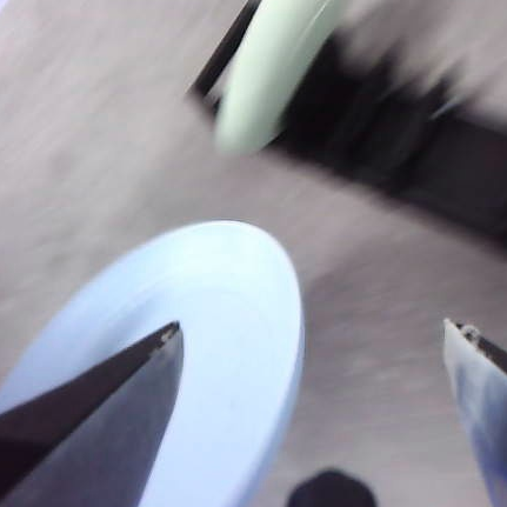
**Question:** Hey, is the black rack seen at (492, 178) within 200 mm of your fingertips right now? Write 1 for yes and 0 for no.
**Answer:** 0

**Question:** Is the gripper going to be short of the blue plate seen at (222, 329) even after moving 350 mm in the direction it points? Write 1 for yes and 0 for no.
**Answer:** 0

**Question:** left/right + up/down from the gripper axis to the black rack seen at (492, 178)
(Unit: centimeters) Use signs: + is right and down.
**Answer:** (15.1, 5.4)

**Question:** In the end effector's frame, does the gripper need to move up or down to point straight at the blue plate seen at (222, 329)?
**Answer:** down

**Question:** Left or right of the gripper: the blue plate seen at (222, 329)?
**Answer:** left

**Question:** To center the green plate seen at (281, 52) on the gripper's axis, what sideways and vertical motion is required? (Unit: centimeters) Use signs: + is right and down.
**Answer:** (-3.2, -5.5)

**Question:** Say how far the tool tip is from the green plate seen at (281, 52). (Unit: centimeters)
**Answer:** 31.5

